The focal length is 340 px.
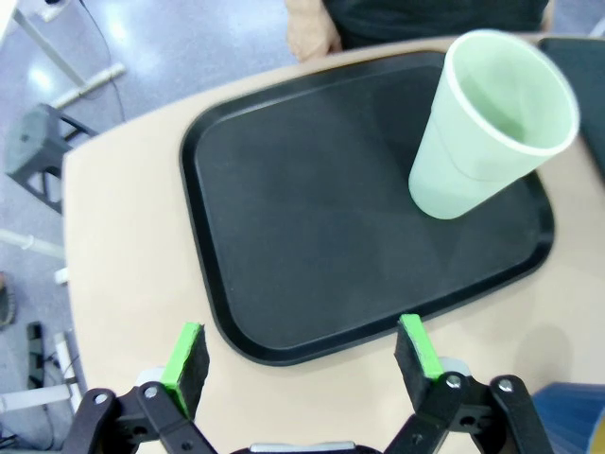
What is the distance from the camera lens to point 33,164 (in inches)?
37.79

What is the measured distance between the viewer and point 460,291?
28.0 centimetres

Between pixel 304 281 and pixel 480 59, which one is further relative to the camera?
pixel 304 281

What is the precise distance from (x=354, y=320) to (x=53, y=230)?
1.550m

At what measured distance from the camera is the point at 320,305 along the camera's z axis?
289 millimetres

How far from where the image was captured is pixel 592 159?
0.306 m

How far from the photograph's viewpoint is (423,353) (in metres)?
0.108

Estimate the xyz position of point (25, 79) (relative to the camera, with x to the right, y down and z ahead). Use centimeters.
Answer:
(-187.4, -103.9, 160.3)

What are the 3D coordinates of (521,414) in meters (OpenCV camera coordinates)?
(0.061, 0.051, 0.072)

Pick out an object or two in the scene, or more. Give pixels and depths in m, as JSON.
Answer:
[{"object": "tumbler", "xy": [482, 132], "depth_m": 0.150}]

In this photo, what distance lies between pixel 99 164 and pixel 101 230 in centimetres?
8.3

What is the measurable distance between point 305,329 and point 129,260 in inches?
7.46

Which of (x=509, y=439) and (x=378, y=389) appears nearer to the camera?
(x=509, y=439)

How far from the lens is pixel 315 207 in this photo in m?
0.311

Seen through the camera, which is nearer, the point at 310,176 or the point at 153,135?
the point at 310,176

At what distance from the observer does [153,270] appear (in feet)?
1.026

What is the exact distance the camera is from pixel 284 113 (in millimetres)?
338

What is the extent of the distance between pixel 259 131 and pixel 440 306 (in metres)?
0.239
